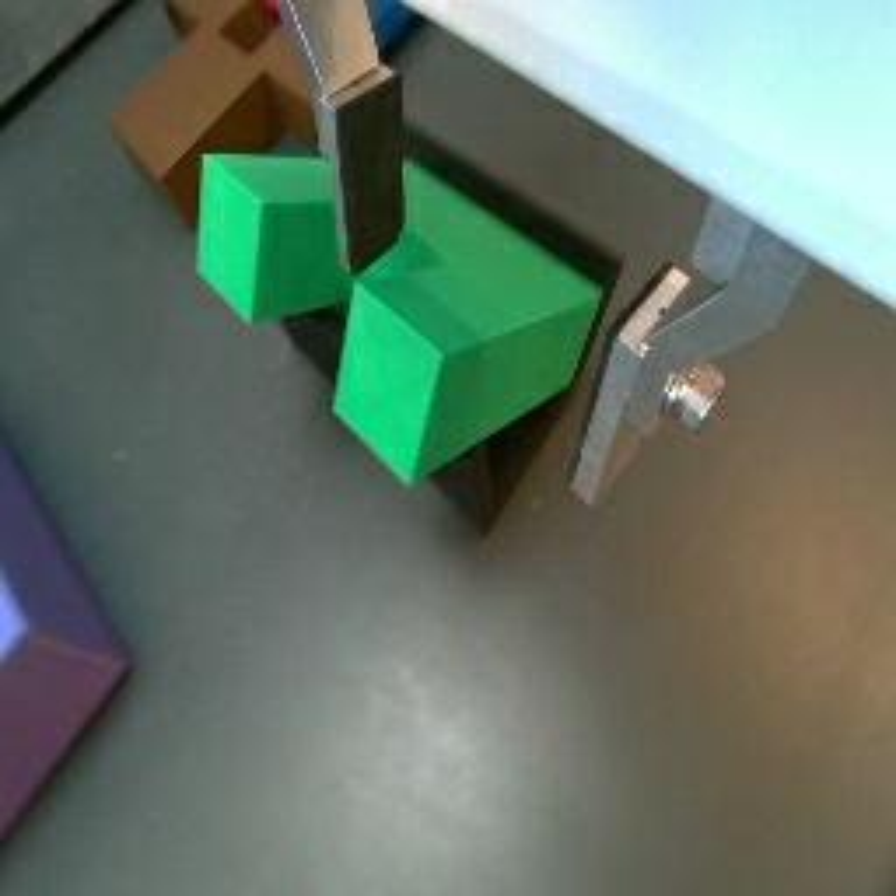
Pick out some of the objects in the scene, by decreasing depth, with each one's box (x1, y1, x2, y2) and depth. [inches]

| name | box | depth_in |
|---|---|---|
| brown wooden block | [112, 0, 315, 228] | 11.3 |
| purple tray | [0, 444, 130, 844] | 7.4 |
| brown wooden block | [280, 126, 623, 532] | 7.2 |

